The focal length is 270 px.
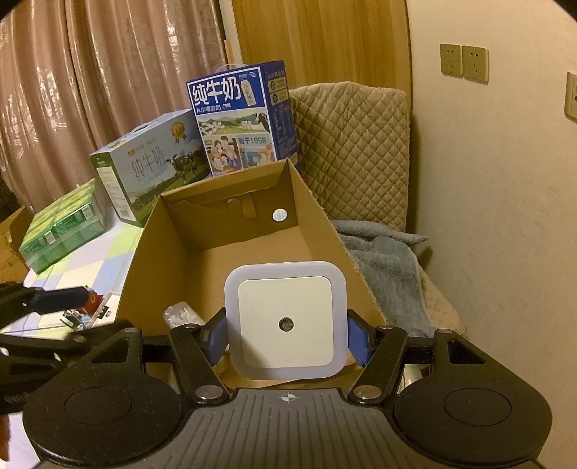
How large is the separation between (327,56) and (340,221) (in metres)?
0.481

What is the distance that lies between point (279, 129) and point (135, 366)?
56.1cm

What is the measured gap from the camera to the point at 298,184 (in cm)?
37.1

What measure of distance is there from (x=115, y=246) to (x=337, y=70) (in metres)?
0.720

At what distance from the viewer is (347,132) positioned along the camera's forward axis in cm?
66.8

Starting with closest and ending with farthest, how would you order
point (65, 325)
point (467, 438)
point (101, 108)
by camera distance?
point (467, 438), point (65, 325), point (101, 108)

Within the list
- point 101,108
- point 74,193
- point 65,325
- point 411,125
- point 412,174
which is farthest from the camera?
point 101,108

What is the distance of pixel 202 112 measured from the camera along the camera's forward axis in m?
0.563

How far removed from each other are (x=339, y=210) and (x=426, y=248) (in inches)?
14.96

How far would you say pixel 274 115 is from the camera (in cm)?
51.4

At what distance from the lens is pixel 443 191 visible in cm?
70.9

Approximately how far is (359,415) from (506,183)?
662 mm

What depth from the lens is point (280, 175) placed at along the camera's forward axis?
1.338ft

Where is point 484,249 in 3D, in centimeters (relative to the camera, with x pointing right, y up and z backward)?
(52.7, 0.4, -59.0)

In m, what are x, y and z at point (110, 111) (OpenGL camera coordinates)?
(-0.989, 0.772, -1.115)

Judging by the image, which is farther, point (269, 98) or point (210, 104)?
point (210, 104)

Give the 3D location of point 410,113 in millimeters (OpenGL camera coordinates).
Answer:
(398, 446, -734)

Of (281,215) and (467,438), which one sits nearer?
(467,438)

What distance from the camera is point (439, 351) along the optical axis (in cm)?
7.1

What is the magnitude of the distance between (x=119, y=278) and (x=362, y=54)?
31.97 inches

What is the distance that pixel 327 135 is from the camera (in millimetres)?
661

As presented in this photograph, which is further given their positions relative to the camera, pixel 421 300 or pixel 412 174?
pixel 412 174

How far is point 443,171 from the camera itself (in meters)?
0.683
